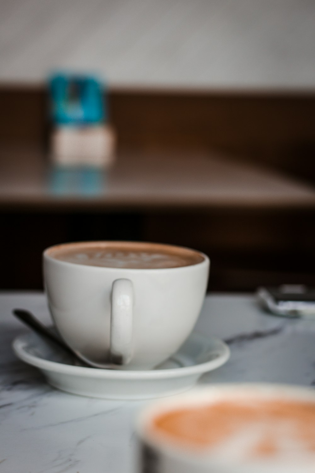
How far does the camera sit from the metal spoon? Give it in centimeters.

64.4

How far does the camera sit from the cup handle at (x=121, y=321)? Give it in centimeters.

57.6

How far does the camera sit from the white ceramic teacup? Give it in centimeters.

57.5

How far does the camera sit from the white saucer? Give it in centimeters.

58.5

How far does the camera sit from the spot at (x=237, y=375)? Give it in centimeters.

64.8

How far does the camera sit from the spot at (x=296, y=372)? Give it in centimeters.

65.9

